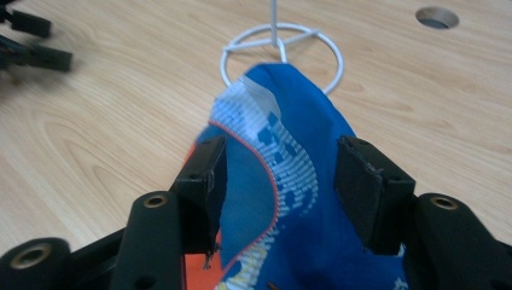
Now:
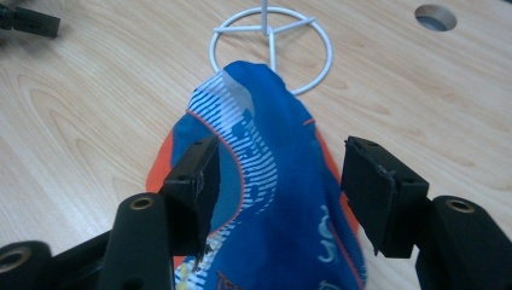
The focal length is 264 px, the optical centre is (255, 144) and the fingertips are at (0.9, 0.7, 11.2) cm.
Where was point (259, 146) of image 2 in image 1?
[289, 147]
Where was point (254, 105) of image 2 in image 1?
[279, 107]
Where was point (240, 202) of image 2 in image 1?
[275, 211]
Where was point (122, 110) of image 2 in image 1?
[138, 133]
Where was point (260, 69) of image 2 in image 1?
[284, 69]
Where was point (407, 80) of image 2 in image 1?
[422, 76]
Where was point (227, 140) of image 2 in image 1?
[254, 147]
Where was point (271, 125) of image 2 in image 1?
[300, 124]
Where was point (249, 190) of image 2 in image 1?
[283, 197]
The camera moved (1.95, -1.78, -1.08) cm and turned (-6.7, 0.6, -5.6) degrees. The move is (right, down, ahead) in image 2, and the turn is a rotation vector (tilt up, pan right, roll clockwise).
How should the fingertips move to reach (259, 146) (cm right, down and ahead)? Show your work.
Match in image 1: (289, 147)
Lens distortion: small
With the camera's turn undone = (289, 147) rotated by (6.7, -0.6, 5.6) degrees = (287, 119)
Disparity in x = 287 - 259 = 28 px
Pixels from centre = 287 - 255 = 32 px
Depth = (focal length · move right - pixels from centre · move ahead) / disparity = (264 · 1.95 - 32 · (-1.08)) / 28 = (514.8 - (-34.56)) / 28 = 549.36 / 28 = 19.6 cm
Right of the camera = (x - centre x) · depth / focal length = (259 - 255) · 19.6 / 264 = 0.3 cm
Down from the camera = (y - centre y) · depth / focal length = (146 - 144) · 19.6 / 264 = 0.1 cm
From the fingertips = (right, down, depth) - fingertips = (0.3, 0.1, 19.6) - (0.9, 0.7, 11.2) = (-0.6, -0.6, 8.4) cm
If I closed now, would that point be between the fingertips? no
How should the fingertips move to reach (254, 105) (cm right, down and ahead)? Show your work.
Match in image 1: (279, 107)
Lens distortion: small
With the camera's turn undone = (279, 107) rotated by (6.7, -0.6, 5.6) degrees = (282, 77)
Disparity in x = 282 - 254 = 28 px
Pixels from centre = 282 - 255 = 27 px
Depth = (focal length · move right - pixels from centre · move ahead) / disparity = (264 · 1.95 - 27 · (-1.08)) / 28 = (514.8 - (-29.16)) / 28 = 543.96 / 28 = 19.4 cm
Right of the camera = (x - centre x) · depth / focal length = (254 - 255) · 19.4 / 264 = -0.1 cm
Down from the camera = (y - centre y) · depth / focal length = (105 - 144) · 19.4 / 264 = -2.9 cm
From the fingertips = (right, down, depth) - fingertips = (-0.1, -2.9, 19.4) - (0.9, 0.7, 11.2) = (-1.0, -3.6, 8.2) cm
If I closed now, would that point be between the fingertips? no
